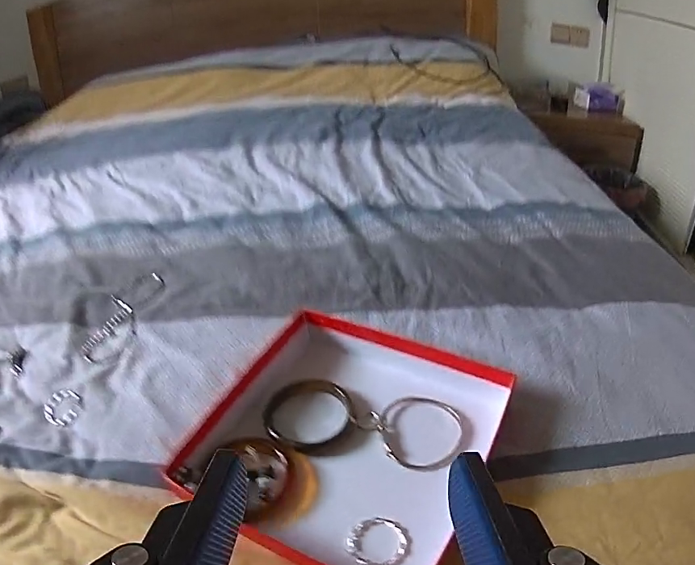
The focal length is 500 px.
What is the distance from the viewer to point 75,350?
492 millimetres

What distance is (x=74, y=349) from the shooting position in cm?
49.4

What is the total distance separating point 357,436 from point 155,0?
6.114ft

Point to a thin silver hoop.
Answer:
(423, 435)

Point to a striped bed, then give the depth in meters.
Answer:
[337, 205], 0.737 meters

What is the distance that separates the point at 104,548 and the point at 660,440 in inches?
18.07

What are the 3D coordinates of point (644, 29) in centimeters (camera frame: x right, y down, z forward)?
(105.7, -94.6, 139.7)

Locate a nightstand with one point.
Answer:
(587, 128)

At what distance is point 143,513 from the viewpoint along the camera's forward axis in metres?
0.33

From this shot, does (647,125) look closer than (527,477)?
No

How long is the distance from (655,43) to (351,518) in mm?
1796

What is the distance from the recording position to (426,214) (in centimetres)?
70.1

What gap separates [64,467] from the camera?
1.200 ft

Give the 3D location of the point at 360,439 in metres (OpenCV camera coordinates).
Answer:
(0.011, 0.126, 0.387)

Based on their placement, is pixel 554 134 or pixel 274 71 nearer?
pixel 274 71

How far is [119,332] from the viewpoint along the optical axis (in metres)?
0.51

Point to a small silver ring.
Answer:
(381, 541)

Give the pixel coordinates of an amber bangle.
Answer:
(292, 491)

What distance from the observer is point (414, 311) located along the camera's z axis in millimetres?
505

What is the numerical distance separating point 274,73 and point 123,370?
1.21m

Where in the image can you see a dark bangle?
[308,416]

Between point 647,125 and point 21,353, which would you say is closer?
point 21,353

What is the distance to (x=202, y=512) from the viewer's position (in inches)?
3.41
